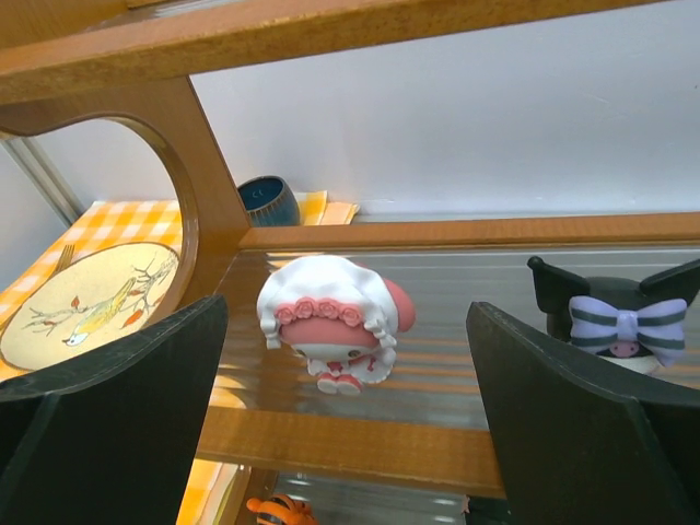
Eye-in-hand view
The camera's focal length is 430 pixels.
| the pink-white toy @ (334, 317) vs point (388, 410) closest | pink-white toy @ (334, 317) |
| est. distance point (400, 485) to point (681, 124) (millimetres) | 442 |
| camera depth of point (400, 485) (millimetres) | 148 |
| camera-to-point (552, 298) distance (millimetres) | 137 |
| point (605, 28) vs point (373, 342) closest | point (373, 342) |
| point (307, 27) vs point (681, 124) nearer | point (307, 27) |
